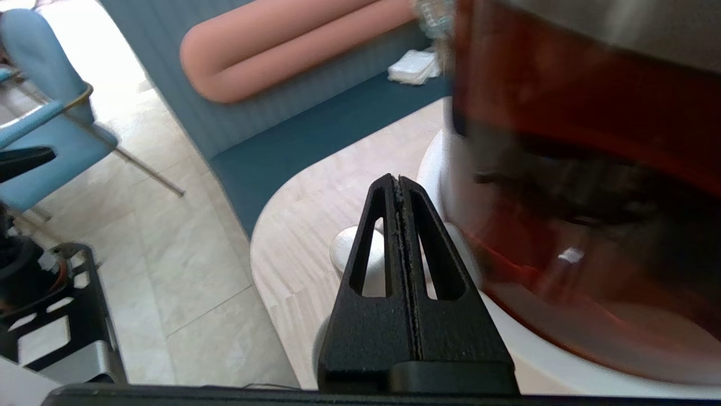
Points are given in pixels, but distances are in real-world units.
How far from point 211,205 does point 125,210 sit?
1.528ft

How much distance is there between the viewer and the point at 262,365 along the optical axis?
1.156 metres

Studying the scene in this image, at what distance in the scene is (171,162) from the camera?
6.378 feet

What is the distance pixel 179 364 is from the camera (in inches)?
47.58

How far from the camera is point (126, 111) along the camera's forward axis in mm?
2393

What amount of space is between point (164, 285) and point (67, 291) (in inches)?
38.00

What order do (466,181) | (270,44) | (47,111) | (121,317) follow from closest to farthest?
1. (466,181)
2. (270,44)
3. (47,111)
4. (121,317)

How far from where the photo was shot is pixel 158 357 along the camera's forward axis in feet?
4.064

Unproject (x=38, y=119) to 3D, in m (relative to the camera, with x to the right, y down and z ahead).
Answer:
(-1.071, -0.283, 1.195)

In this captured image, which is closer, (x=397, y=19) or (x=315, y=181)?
(x=315, y=181)

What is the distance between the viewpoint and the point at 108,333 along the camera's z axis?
1.704 feet

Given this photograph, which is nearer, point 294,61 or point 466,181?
point 466,181

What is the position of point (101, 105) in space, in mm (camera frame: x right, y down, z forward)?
(-1824, -691, 2523)

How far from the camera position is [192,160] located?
1.922 m

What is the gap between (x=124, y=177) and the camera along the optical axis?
1.933 m

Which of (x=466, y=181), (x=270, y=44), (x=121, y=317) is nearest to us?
(x=466, y=181)

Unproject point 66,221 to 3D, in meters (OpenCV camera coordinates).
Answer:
(-1.469, 0.085, 1.791)

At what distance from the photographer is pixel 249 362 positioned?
3.836ft

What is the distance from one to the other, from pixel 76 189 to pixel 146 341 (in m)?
1.166

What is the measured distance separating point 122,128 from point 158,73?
1644 millimetres

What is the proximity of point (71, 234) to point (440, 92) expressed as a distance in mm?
1806

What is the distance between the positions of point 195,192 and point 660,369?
187.0 cm

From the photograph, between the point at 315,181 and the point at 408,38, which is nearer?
the point at 315,181
